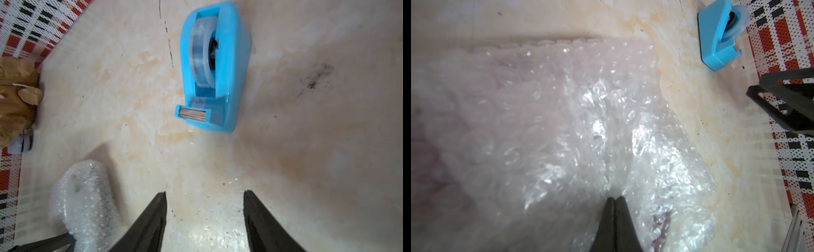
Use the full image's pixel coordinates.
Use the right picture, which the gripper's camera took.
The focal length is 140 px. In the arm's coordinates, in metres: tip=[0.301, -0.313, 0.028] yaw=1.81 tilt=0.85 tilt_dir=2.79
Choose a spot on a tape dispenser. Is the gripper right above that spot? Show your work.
Tape dispenser: at (718, 37)
Going straight down, the gripper lands at: (602, 198)
Offset right in the image ≈ 0.188 m
Offset up in the image ≈ 0.200 m
Image right, in the arm's axes = (cos(yaw), sin(yaw)) = (cos(1.81), sin(1.81)) = (-0.237, 0.972)
Image up, in the arm's axes = (-sin(yaw), cos(yaw)) = (-0.972, -0.237)
Move = offset right × image right + offset up × image up = 0.188 × (-0.237, 0.972) + 0.200 × (-0.972, -0.237) = (-0.239, 0.135) m
Goal = tip + move = (0.301, -0.313) + (-0.239, 0.135) = (0.062, -0.178) m
Distance to move = √((-0.239)² + 0.135²) = 0.274 m
Lined up (within 0.02 m)? 0.274 ≥ 0.02, so no
